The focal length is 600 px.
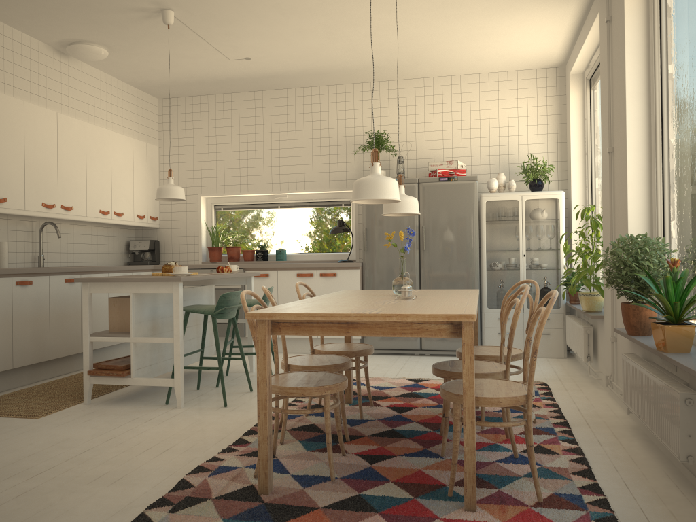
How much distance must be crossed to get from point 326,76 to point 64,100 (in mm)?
2554

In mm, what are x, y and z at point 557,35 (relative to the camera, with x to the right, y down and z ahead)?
(1830, -1933, 5260)

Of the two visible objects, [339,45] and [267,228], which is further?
[267,228]

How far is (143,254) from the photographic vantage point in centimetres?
689

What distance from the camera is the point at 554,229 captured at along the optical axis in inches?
225

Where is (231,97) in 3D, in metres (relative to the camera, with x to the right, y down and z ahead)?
(-1.34, -1.83, 6.93)

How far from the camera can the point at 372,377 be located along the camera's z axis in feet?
15.9

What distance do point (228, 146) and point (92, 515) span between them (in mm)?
5175

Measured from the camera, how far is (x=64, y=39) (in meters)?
5.21

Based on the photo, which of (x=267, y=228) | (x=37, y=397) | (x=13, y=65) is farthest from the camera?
(x=267, y=228)

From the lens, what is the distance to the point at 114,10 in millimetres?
4623

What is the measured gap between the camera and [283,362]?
126 inches

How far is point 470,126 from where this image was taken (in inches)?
250

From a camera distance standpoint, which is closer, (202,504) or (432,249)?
(202,504)

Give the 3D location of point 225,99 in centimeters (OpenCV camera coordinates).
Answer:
(-141, -181, 695)

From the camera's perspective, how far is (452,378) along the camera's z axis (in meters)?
2.88

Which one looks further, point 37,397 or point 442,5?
point 442,5

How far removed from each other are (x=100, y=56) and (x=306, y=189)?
95.6 inches

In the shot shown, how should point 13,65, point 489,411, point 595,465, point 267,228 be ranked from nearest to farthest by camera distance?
point 595,465 < point 489,411 < point 13,65 < point 267,228

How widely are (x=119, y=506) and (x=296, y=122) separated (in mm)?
5049

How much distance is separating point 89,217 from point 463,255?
3.65 m

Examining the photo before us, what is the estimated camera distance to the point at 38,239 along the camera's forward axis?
5.63 metres

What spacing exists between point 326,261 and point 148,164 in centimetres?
234
